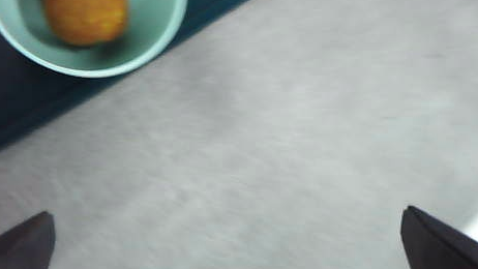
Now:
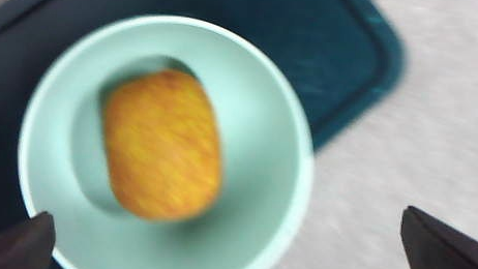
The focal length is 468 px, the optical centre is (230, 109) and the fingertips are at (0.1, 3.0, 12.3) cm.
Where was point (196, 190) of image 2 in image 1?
[106, 17]
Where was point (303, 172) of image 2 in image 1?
[178, 6]
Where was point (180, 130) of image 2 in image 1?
out of view
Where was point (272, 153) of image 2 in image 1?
out of view
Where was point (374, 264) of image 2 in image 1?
[238, 110]
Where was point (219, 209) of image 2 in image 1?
[125, 40]
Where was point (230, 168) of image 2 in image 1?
[133, 11]
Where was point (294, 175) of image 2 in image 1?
[172, 6]
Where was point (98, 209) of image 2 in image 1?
[36, 39]
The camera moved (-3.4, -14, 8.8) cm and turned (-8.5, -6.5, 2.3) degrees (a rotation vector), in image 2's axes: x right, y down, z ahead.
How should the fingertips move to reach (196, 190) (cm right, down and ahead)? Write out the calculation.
In image 1: (106, 17)
Lens distortion: small
Corrected for the turn = (106, 17) rotated by (8.5, 6.5, -2.3) degrees = (153, -51)
Shift in y = -51 - 190 = -241 px
Pixels from centre = -51 - 109 = -160 px
Depth = (focal length * move down - pixels from centre * move ahead) / shift = (468 * (-14) - (-160) * 8.8) / (-241) = (-6552 - (-1408)) / (-241) = -5144 / (-241) = 21.3 cm
Right of the camera = (x - centre x) * depth / focal length = (196 - 230) * 21.3 / 468 = -1.5 cm
Down from the camera = (y - centre y) * depth / focal length = (190 - 109) * 21.3 / 468 = 3.7 cm
From the fingertips = (right, down, depth) - fingertips = (-1.5, 3.7, 21.3) - (0.1, 3.0, 12.3) = (-1.6, 0.7, 9.0) cm
Between the fingers? no
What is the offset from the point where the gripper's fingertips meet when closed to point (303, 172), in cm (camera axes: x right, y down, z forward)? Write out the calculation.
In image 1: (178, 6)
Lens distortion: small
Corrected for the turn = (178, 6) rotated by (8.5, 6.5, -2.3) degrees = (225, -68)
Shift in y = -68 - 172 = -240 px
Pixels from centre = -68 - 109 = -177 px
Depth = (focal length * move down - pixels from centre * move ahead) / shift = (468 * (-14) - (-177) * 8.8) / (-240) = (-6552 - (-1557.6)) / (-240) = -4994.4 / (-240) = 20.8 cm
Right of the camera = (x - centre x) * depth / focal length = (303 - 230) * 20.8 / 468 = 3.2 cm
Down from the camera = (y - centre y) * depth / focal length = (172 - 109) * 20.8 / 468 = 2.8 cm
From the fingertips = (right, down, depth) - fingertips = (3.2, 2.8, 20.8) - (0.1, 3.0, 12.3) = (3.1, -0.2, 8.5) cm
Between the fingers? no
